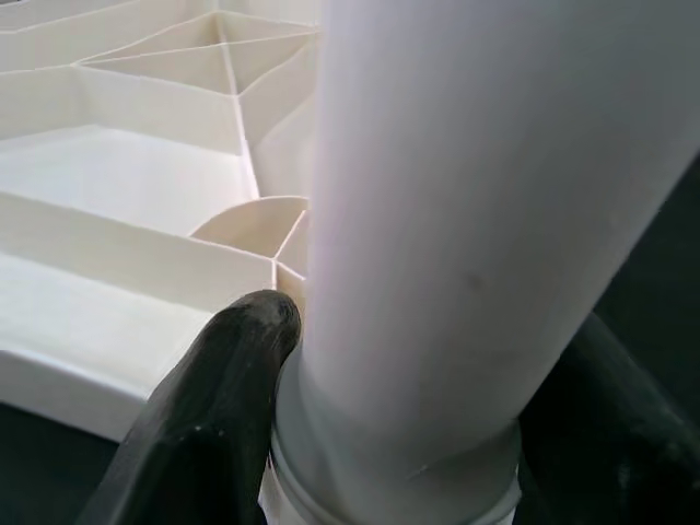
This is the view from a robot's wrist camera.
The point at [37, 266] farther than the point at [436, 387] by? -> 12.0 centimetres.
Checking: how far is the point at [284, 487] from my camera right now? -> 6.6 centimetres.
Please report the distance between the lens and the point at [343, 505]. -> 6.2 centimetres.
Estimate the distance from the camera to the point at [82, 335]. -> 15.0 centimetres.
